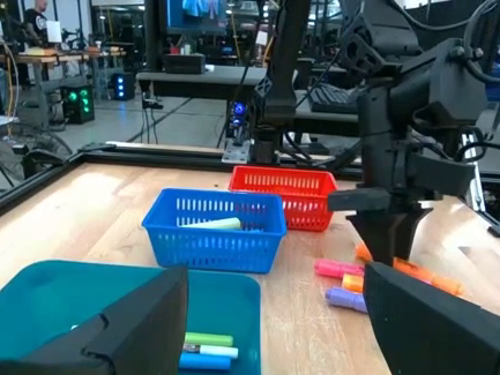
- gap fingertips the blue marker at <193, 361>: 210 mm
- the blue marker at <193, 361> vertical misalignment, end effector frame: down 153 mm
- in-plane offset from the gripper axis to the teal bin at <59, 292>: left 162 mm, down 116 mm
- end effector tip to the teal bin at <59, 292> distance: 265 mm
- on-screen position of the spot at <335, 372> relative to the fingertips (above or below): below
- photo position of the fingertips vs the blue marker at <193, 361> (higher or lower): higher
